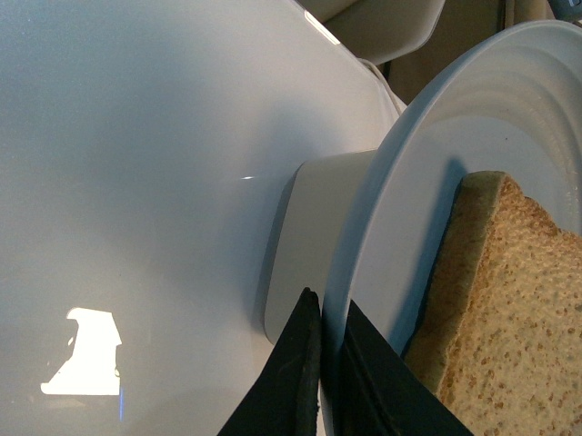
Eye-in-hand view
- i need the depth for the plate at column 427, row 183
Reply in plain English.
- It's roughly 12.8 centimeters from the lens.
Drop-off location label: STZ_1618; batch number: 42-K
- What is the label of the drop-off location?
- STZ_1618
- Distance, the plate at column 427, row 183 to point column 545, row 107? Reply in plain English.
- Looks like 7.3 centimeters.
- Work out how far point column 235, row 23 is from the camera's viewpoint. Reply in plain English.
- That's 43.3 centimeters.
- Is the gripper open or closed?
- Closed, or nearly so.
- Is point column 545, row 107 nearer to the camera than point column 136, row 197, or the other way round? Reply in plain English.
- Point column 545, row 107 is closest.
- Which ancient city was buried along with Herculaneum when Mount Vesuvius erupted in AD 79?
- Pompeii was buried by the eruption of Mount Vesuvius.
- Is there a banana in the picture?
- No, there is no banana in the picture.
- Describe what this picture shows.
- A close-up from a gripper's camera shows dark fingertips at the rim of a pale plate holding a slice of brown bread, with a smooth whitish surface to the left.
